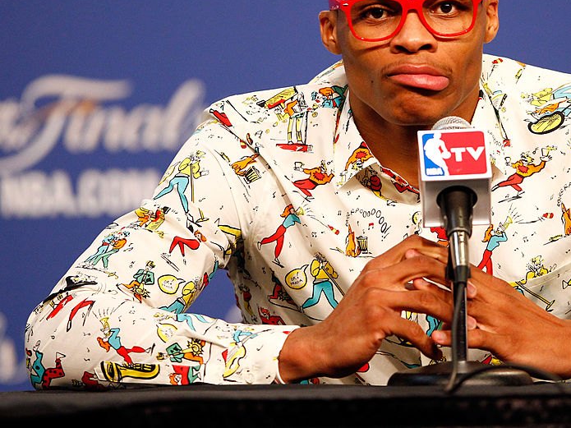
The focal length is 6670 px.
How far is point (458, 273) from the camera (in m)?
5.70
